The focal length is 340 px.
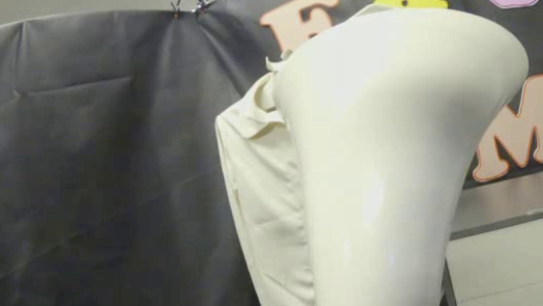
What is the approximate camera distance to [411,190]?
82 mm

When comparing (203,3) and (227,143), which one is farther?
(203,3)

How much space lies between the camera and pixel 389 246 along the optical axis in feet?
0.257

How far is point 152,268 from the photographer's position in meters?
0.843

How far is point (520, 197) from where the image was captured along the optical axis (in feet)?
1.871

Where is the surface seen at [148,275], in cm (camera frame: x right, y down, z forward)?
(-35.5, 34.0, 82.8)

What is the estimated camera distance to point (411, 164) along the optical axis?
83 millimetres

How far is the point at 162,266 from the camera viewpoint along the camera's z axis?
858 millimetres

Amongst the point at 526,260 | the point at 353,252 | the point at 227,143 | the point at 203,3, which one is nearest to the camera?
the point at 353,252

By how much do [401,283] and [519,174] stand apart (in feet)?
3.362

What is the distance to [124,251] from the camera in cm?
81.5

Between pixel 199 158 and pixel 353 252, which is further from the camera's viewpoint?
pixel 199 158

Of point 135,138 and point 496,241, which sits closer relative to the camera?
point 496,241

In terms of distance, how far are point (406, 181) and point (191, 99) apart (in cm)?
106.3

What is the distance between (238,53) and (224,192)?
569 mm

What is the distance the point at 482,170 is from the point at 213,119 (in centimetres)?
85.1

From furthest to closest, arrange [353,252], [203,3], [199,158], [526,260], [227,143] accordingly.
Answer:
[203,3] > [199,158] > [227,143] > [526,260] > [353,252]

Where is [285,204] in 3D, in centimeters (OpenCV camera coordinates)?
(2.9, 12.5, 71.6)

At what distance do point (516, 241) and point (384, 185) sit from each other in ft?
1.944

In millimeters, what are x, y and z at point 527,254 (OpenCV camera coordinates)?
(469, 202, 469)

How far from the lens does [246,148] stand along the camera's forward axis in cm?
76.8

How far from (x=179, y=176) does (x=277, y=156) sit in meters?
0.380

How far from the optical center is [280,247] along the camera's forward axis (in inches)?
28.66
